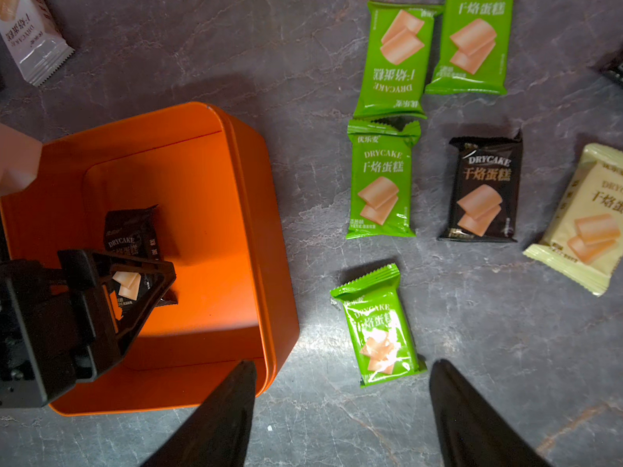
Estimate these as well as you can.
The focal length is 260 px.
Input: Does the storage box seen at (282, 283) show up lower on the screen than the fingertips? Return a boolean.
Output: False
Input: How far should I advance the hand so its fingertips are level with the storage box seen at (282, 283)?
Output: Approx. 100 millimeters
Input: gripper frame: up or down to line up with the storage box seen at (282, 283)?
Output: Down
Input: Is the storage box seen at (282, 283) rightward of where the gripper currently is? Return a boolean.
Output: False
